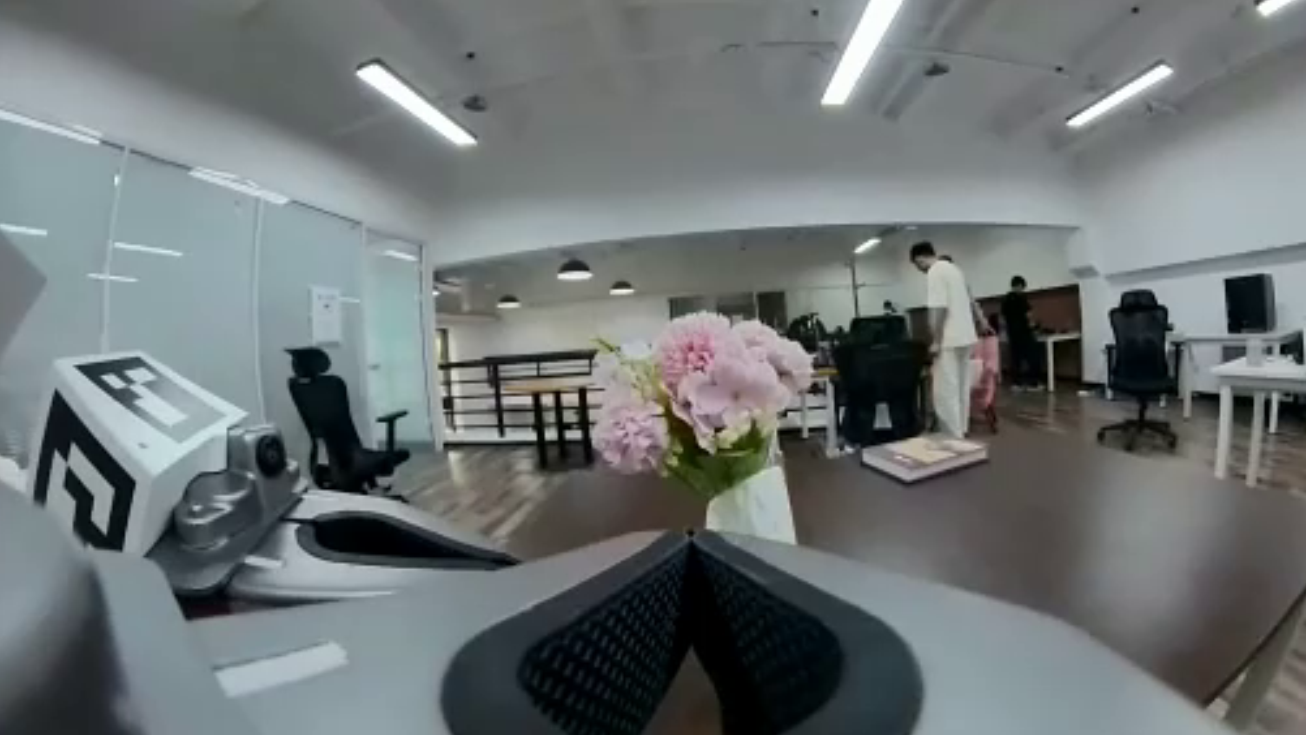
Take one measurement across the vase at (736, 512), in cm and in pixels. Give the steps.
Actual span ≈ 5.5 cm
Opposite edges: (708, 518), (788, 503)
Span in pixels = √((788 − 708)² + (518 − 503)²) = 81 px
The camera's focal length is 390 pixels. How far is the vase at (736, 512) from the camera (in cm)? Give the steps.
Depth = focal length × actual span / span in pixels = 390 × 5.5 / 81 = 26.5 cm
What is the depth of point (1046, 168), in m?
3.630
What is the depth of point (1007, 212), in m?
3.674
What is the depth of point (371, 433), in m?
2.964
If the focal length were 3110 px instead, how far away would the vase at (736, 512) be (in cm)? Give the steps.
Depth = focal length × actual span / span in pixels = 3110 × 5.5 / 81 = 211.2 cm
